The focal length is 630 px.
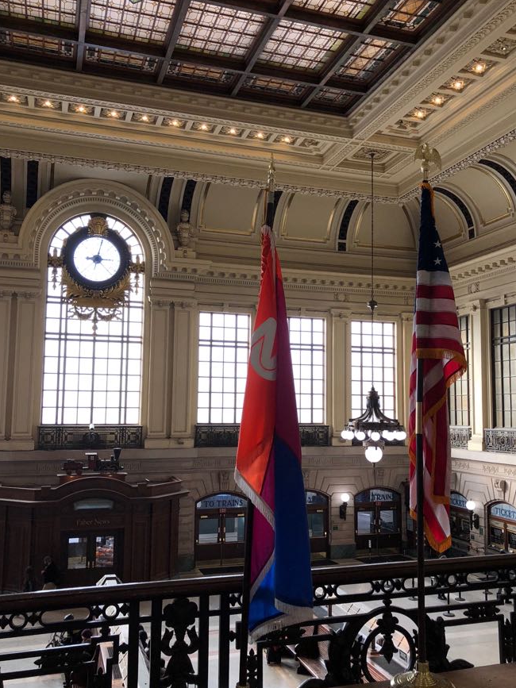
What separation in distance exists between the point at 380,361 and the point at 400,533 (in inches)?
194

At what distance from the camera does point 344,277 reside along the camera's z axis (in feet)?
58.0

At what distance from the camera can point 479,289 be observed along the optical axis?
1621cm

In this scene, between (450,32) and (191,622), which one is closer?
(191,622)

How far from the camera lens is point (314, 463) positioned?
16.9 metres

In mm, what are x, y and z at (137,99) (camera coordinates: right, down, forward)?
(-1883, -3834, 9920)

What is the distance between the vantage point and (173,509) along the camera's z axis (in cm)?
1496

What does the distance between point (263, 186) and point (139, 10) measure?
4351mm

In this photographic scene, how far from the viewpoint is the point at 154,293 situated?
16056 mm

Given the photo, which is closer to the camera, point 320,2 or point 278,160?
point 320,2

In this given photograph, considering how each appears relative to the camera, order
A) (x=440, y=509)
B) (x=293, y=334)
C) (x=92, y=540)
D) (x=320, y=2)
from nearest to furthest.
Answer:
(x=440, y=509) < (x=320, y=2) < (x=92, y=540) < (x=293, y=334)

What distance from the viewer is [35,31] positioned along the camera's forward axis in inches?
332

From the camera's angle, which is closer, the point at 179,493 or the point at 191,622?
the point at 191,622

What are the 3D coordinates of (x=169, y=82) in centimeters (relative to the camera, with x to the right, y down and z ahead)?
(-138, -407, 984)

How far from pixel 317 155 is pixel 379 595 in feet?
33.3

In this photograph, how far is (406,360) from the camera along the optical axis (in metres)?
18.7

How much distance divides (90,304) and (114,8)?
341 inches

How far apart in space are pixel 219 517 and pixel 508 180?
10.8m

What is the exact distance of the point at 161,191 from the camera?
623 inches

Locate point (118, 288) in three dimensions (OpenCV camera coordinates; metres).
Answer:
(-3.51, -1.40, 15.93)

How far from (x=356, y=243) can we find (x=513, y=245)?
15.5ft

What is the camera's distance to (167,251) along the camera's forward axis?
52.4 ft

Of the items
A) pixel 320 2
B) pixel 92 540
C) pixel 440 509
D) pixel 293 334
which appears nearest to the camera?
pixel 440 509
